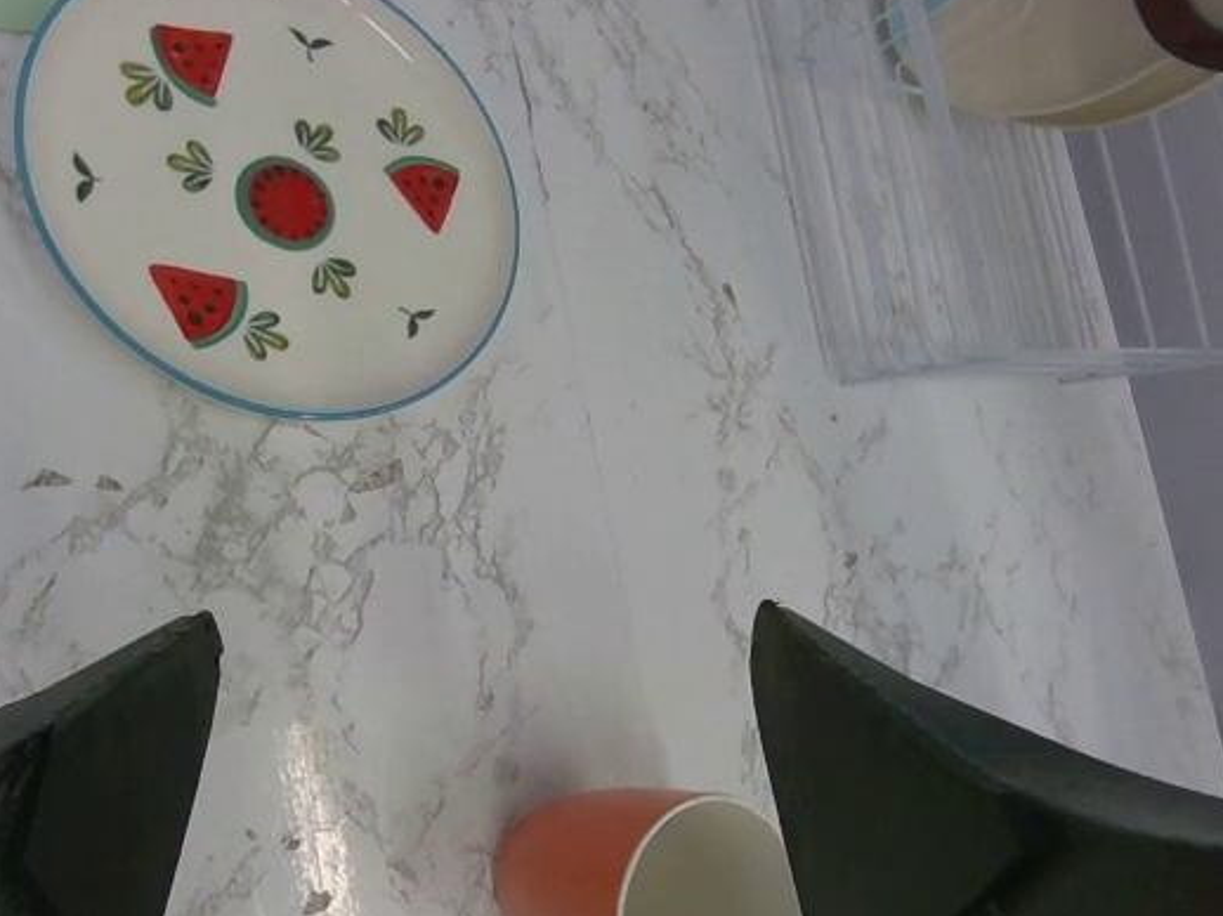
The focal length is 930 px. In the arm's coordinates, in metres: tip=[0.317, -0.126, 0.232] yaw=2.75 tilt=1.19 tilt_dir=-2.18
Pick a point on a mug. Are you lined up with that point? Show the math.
Mug: at (652, 895)
Where the gripper would land if it went straight down: (205, 703)
Offset right in the picture ~ 0.172 m
Offset up in the picture ~ -0.073 m
Picture right, in the arm's axes = (cos(yaw), sin(yaw)) = (cos(2.75), sin(2.75)) = (-0.924, 0.382)
Picture up, in the arm's axes = (-sin(yaw), cos(yaw)) = (-0.382, -0.924)
Move = offset right * picture right + offset up * picture up = 0.172 * (-0.924, 0.382) + (-0.073) * (-0.382, -0.924) = (-0.131, 0.133) m
New position = tip + move = (0.317, -0.126) + (-0.131, 0.133) = (0.186, 0.007) m
Distance to move = sqrt((-0.131)**2 + 0.133**2) = 0.187 m
Lined up (within 0.02 m)? 0.187 >= 0.02, so no
